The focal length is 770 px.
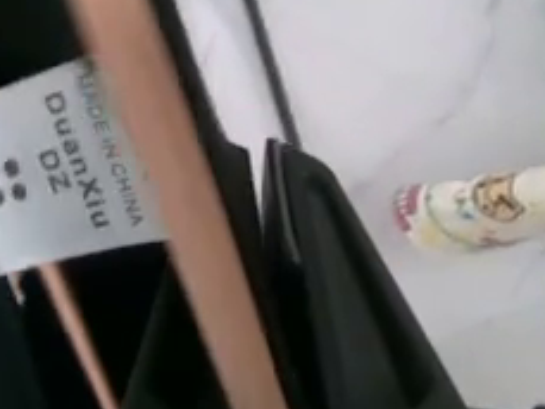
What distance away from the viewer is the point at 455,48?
144.9 centimetres

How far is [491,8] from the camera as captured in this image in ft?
4.92

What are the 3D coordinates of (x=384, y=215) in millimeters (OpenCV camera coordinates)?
(186, 17, 1339)

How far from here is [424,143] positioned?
1.39 metres

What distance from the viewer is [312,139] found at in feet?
4.22

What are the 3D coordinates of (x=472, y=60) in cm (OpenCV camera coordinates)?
(36.5, -26.8, 146.3)

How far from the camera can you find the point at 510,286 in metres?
1.44

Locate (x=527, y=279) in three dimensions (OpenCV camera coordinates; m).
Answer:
(0.458, 0.135, 1.454)

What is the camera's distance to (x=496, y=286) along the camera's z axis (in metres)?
1.42

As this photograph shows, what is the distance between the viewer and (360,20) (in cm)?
136.0

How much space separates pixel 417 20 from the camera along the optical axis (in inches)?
55.78

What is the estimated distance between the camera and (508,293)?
143.0 cm
